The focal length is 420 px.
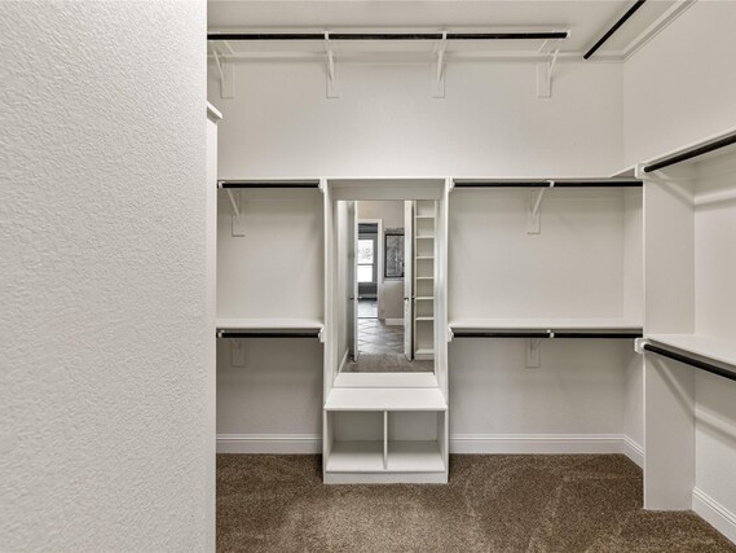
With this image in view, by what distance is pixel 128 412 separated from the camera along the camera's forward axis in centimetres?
64

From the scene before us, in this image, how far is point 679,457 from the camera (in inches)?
80.5

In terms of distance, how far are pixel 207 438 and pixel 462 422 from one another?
1.98 m

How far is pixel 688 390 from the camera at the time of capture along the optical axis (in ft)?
6.71

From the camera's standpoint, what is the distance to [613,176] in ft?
7.65

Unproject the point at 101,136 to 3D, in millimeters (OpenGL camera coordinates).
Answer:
(-356, 187, -577)

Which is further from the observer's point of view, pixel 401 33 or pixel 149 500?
pixel 401 33

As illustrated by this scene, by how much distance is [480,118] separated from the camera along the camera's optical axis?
2.68m

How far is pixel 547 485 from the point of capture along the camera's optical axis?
2.32m

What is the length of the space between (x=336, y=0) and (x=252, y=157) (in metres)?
1.05

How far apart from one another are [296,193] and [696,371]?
7.96 ft

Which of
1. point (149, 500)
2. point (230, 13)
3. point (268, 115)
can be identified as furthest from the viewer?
point (268, 115)

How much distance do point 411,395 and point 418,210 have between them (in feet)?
3.82

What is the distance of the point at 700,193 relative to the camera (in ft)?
6.59

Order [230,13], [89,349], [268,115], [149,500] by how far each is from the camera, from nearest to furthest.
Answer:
[89,349]
[149,500]
[230,13]
[268,115]

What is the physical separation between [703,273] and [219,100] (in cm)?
296

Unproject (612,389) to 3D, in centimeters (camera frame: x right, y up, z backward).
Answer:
(161, -74, -269)

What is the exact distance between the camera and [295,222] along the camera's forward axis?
2.75 meters

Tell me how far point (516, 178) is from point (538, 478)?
177 centimetres

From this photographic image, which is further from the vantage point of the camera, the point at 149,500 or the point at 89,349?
the point at 149,500

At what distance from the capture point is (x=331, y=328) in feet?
8.34

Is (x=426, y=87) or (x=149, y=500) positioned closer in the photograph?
(x=149, y=500)

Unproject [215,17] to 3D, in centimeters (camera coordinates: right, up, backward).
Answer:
(-84, 143, -236)
